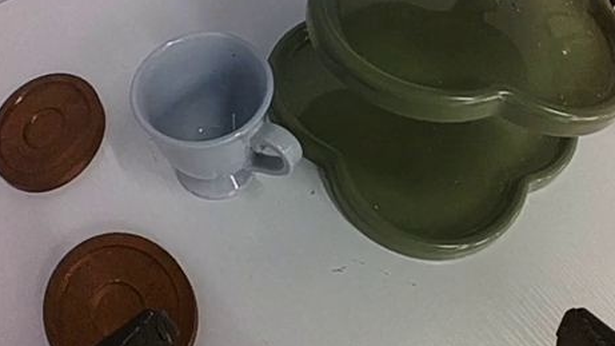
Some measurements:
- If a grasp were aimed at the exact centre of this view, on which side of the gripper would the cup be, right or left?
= left
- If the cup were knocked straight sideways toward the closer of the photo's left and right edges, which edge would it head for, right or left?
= left
